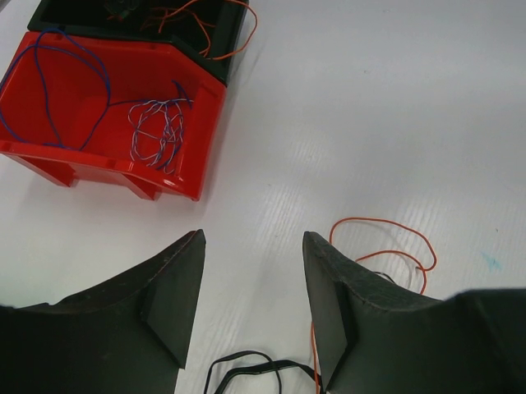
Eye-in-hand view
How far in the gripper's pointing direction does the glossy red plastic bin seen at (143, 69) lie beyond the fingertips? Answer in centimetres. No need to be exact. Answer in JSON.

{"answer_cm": 20}

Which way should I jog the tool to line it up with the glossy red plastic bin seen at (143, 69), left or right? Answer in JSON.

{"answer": "left"}

